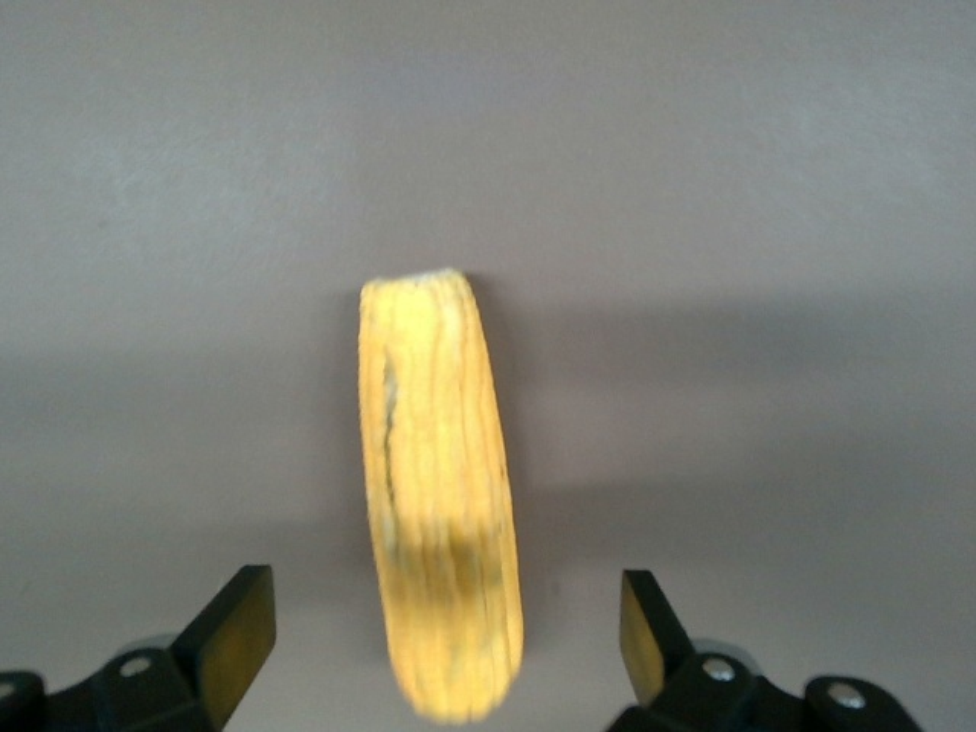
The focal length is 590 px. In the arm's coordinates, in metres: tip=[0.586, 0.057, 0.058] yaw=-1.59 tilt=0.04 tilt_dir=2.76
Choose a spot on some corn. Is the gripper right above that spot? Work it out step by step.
Corn: at (438, 496)
Going straight down, the gripper lands at: (458, 543)
Gap right in the image ~ -0.006 m
Gap up in the image ~ 0.016 m
Image right, in the arm's axes = (cos(yaw), sin(yaw)) = (cos(-1.59), sin(-1.59)) = (-0.019, -1.000)
Image up, in the arm's axes = (-sin(yaw), cos(yaw)) = (1.000, -0.019)
Move = gap right * image right + gap up * image up = -0.006 * (-0.019, -1.000) + 0.016 * (1.000, -0.019) = (0.016, 0.006) m
Goal = tip + move = (0.586, 0.057) + (0.016, 0.006) = (0.602, 0.063) m
Distance to move = sqrt(0.016**2 + 0.006**2) = 0.017 m
Lined up (within 0.02 m)? 0.017 < 0.02, so yes
